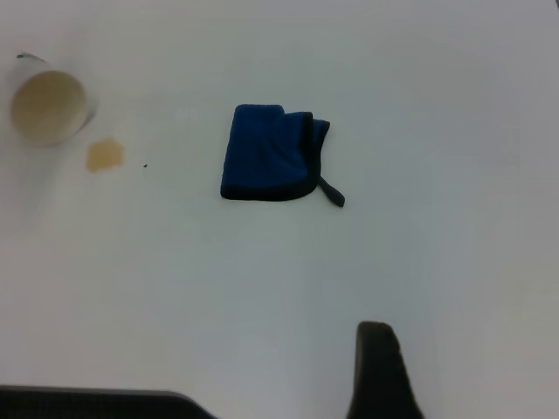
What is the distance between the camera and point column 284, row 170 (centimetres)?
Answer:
Approximately 56.5 centimetres.
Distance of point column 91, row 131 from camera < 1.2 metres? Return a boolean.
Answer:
True
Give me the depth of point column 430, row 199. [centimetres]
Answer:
55.2 centimetres from the camera.
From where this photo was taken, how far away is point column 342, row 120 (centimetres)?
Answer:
The depth is 61.5 centimetres.
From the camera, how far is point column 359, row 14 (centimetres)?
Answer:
71.7 centimetres, roughly.
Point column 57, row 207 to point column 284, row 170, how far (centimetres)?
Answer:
Straight line: 24.2 centimetres.
